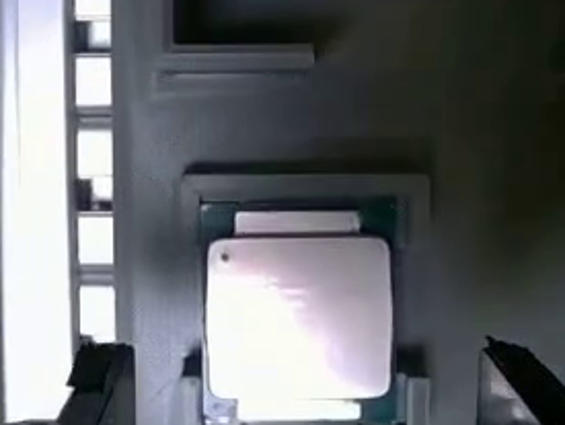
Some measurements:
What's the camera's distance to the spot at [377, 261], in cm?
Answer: 18.6
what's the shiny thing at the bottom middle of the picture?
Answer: it looks like a computer processor with a shiny metal lid.
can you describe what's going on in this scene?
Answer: a shiny metal-topped chip on a green board sits in a grey holder with raised edges. dark gripper fingers poke in at the bottom left and right corners, and there's a bright strip with a row of openings down the left side.
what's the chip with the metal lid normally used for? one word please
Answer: computing
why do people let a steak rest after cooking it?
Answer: resting helps the meat hold onto its juices when you cut it.
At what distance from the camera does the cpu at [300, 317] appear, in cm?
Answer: 18.8
